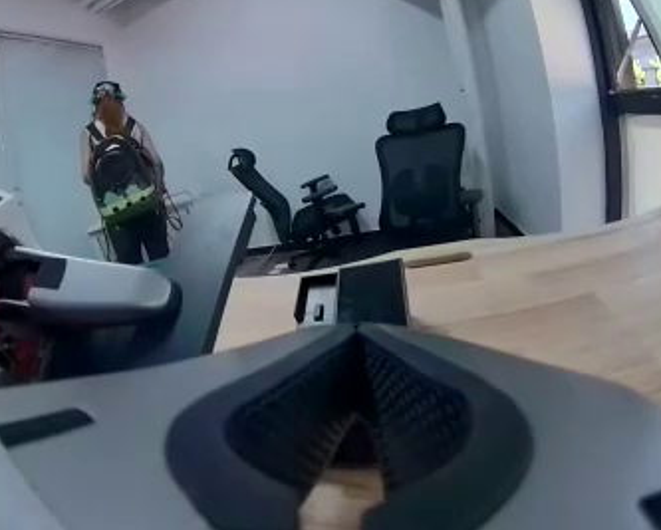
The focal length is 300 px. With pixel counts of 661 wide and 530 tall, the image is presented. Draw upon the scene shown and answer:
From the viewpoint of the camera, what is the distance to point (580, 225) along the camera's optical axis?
3.632ft

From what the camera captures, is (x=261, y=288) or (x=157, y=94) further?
(x=157, y=94)

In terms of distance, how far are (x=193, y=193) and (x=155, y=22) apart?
5.540ft

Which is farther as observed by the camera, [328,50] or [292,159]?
[292,159]

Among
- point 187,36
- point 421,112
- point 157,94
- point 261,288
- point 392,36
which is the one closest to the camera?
point 261,288

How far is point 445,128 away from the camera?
1.37 m

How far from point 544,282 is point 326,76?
219.1 cm

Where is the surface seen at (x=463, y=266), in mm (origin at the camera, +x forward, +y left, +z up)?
(444, -203, -9)

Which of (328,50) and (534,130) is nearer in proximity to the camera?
(534,130)

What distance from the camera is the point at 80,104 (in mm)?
1957

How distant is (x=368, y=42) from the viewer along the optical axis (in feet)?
5.84

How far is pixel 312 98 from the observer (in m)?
2.06

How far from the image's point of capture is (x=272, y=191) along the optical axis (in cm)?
209.1

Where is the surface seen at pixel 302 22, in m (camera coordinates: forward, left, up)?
(1.798, 0.250, 1.812)

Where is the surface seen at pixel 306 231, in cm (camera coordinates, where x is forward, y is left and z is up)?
(204.4, 16.3, 22.4)

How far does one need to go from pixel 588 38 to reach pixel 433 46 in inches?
48.31

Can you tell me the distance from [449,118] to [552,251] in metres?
1.92

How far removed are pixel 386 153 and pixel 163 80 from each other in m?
2.24

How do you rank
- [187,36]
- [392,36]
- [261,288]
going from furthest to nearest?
[187,36]
[392,36]
[261,288]

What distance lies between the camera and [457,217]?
135.5 centimetres

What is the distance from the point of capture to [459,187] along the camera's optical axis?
1.32m

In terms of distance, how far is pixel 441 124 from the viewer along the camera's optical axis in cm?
138.0

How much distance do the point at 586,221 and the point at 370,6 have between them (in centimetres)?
201.9
